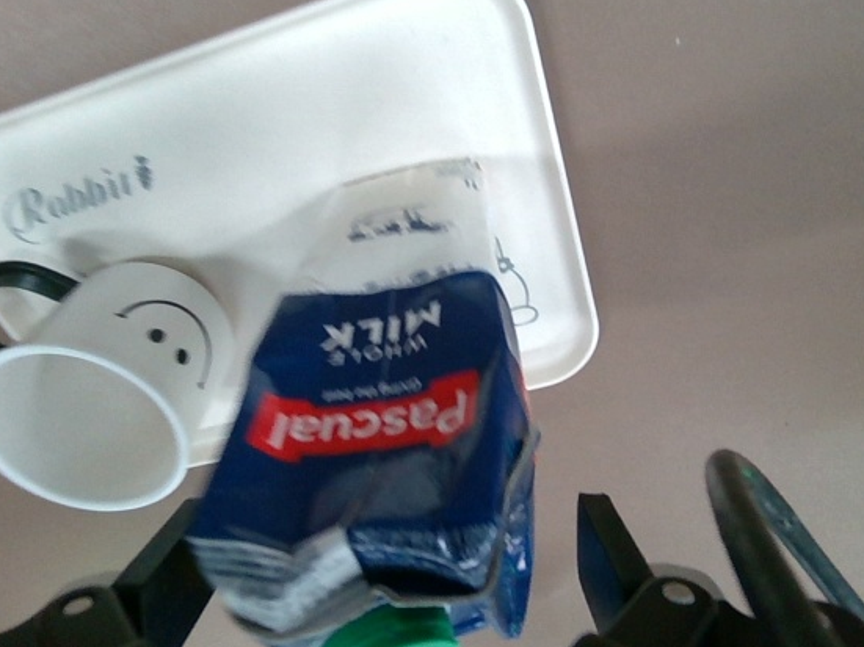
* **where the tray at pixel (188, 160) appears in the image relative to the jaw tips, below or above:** above
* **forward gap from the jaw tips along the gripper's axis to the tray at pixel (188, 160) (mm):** 140
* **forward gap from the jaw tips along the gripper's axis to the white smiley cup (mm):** 134
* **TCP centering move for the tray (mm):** 107 left; 104 up
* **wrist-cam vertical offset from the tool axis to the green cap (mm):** 6 down
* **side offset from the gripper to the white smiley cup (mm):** 163 left
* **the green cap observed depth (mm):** 121
